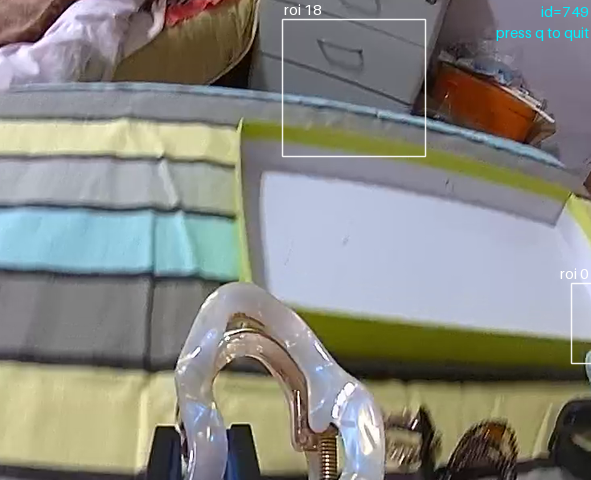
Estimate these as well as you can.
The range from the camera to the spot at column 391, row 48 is 99 cm.
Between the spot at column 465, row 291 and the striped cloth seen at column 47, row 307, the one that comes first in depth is the striped cloth seen at column 47, row 307.
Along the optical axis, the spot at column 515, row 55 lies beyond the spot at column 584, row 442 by 108 cm.
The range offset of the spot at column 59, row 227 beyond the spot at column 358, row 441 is 14 cm.
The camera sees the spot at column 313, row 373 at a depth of 12 cm.
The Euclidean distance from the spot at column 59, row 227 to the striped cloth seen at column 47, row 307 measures 6 cm.
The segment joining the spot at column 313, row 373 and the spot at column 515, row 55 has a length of 148 cm.
